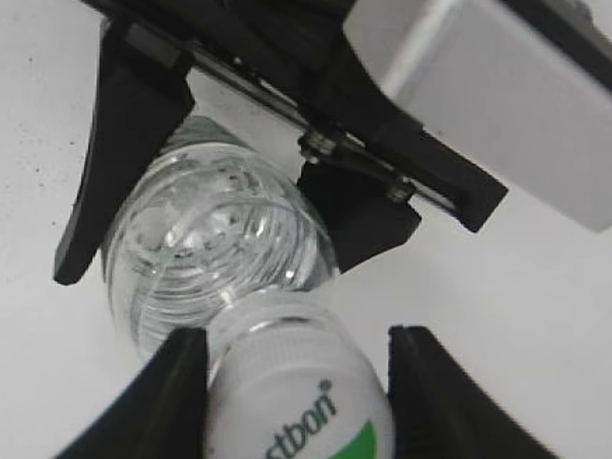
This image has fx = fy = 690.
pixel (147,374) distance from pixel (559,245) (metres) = 0.26
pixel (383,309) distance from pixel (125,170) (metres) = 0.17
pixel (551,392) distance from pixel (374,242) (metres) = 0.20
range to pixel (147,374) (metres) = 0.10
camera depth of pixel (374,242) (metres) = 0.19
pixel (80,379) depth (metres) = 0.27
